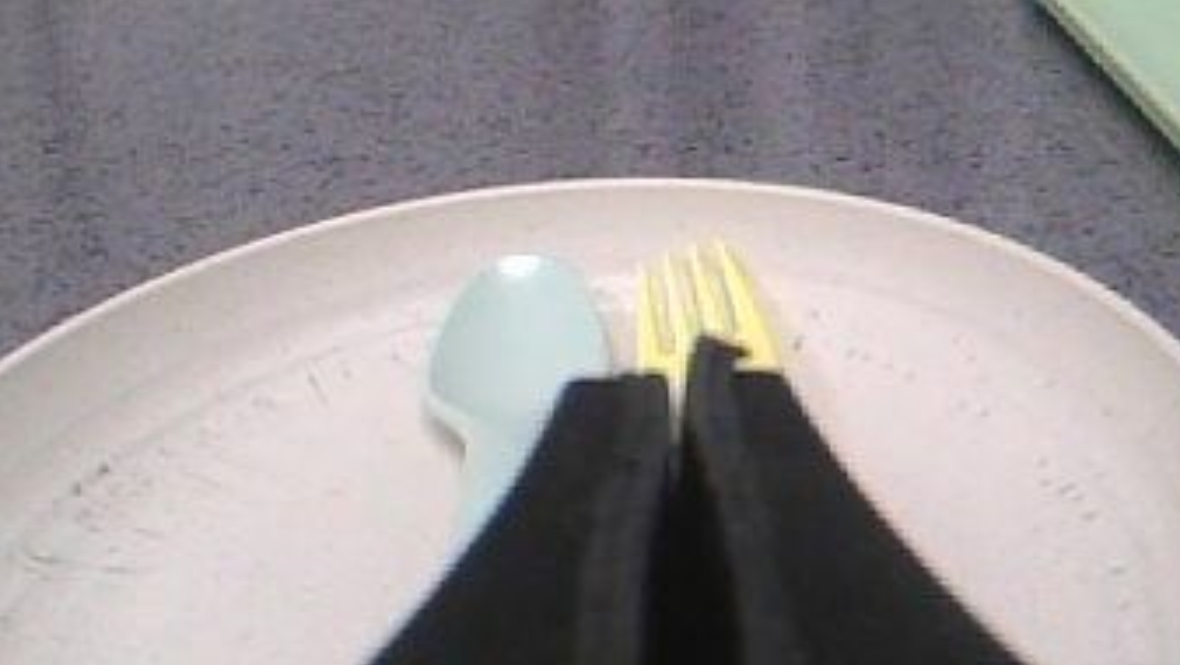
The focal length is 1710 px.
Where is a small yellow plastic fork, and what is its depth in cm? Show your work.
Position in the image: (705, 302)
Edge pixels: (636, 336), (761, 300)
Apparent size = √((761 − 636)² + (336 − 300)²) = 130 px
Real size ≈ 2.4 cm
Depth = focal length × real size / apparent size = 1710 × 2.4 / 130 = 31.6 cm
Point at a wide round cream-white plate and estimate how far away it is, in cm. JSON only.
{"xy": [1090, 414], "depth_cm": 27.0}
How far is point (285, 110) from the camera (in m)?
0.46
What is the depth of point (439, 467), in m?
0.29
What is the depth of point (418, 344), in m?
0.32
